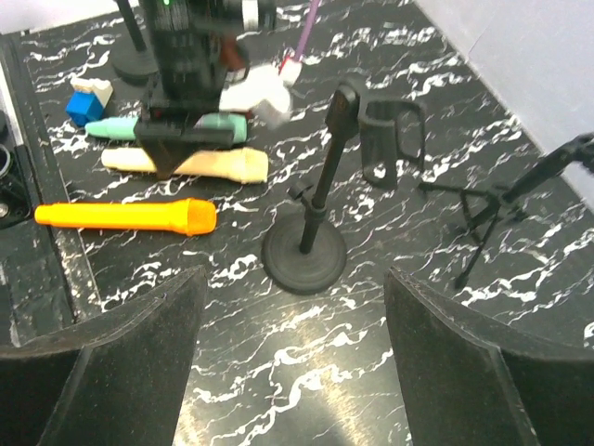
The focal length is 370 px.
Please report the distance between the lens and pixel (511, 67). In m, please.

0.594 metres, roughly.

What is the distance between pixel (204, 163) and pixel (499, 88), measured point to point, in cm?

Estimated: 52.0 centimetres.

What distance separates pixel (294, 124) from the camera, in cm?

58.3 centimetres.

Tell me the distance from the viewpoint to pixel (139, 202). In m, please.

Around 0.515 metres.

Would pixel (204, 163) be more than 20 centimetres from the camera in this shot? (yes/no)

yes

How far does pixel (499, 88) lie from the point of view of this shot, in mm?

Roughly 628 millimetres.

